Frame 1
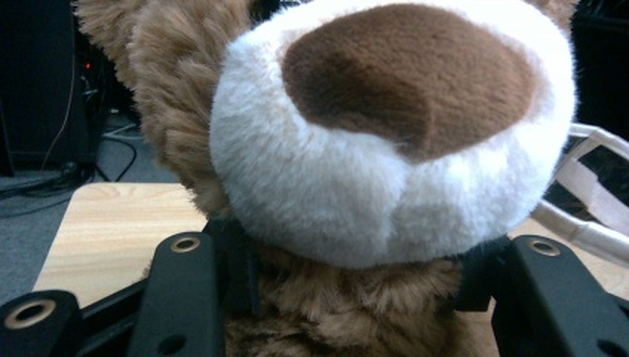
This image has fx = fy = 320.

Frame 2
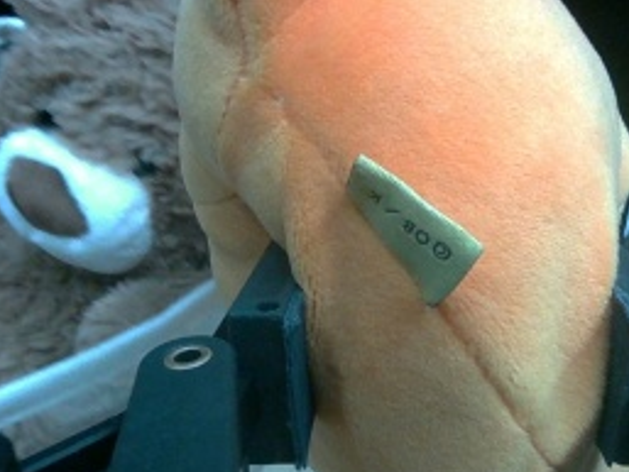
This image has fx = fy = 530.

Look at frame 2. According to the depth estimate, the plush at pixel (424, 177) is 0.074 metres from the camera.
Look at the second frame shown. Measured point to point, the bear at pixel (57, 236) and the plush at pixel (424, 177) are 0.159 metres apart.
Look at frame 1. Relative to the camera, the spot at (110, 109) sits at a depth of 1.777 metres.
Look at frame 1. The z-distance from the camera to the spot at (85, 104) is 1.262 metres.
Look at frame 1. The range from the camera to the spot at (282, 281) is 0.078 metres.
